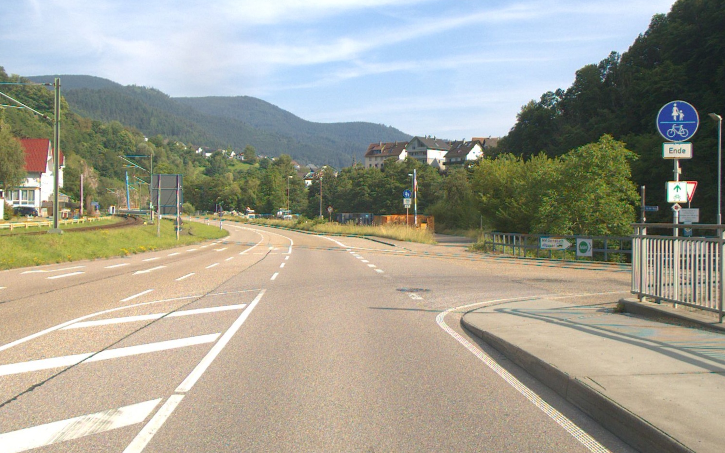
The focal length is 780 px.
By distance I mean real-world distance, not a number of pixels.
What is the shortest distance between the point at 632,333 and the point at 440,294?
717cm

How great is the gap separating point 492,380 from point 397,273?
52.0ft

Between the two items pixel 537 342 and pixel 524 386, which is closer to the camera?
pixel 524 386

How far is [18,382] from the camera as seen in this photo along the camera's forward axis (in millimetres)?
7341

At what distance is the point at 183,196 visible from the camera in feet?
191

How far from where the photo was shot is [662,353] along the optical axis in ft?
26.1

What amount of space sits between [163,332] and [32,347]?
1799 mm

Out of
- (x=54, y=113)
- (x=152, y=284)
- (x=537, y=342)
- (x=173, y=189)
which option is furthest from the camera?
(x=173, y=189)

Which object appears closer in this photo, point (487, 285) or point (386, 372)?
point (386, 372)

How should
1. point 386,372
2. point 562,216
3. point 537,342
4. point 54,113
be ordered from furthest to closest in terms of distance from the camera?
point 562,216 → point 54,113 → point 537,342 → point 386,372

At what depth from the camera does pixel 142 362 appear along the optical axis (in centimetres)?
837

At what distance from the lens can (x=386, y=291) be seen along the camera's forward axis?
1697cm

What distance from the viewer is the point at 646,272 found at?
490 inches

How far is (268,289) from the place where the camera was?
17.6 meters

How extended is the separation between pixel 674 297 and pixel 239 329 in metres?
6.38

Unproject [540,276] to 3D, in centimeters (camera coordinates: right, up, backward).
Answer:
(528, -140, -2333)

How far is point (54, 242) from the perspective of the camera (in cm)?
3508

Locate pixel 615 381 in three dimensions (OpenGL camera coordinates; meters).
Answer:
(2.12, -1.23, -6.60)

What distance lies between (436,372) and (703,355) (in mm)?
2607

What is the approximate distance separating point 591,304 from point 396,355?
246 inches

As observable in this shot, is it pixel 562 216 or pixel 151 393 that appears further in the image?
pixel 562 216

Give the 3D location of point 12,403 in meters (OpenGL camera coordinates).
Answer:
(-2.89, -1.40, -6.39)

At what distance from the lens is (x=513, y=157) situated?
217 feet
